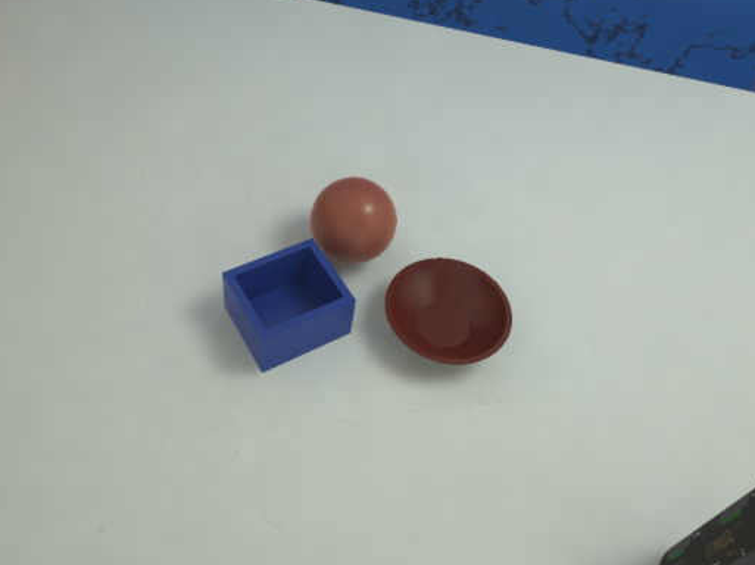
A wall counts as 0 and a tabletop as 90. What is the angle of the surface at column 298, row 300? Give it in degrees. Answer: 90
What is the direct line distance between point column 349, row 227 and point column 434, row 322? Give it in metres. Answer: 0.10
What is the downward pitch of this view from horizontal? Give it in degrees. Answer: 53
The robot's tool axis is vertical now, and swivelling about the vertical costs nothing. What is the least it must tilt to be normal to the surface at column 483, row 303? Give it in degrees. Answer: 42
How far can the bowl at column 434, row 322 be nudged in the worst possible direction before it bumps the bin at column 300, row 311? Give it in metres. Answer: 0.02
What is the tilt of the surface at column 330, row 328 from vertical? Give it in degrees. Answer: 0
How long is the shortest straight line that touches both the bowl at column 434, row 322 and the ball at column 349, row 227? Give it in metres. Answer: 0.02
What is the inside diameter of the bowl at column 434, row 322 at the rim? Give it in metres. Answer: 0.09
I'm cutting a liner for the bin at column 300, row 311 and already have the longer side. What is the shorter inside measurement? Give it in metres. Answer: 0.05
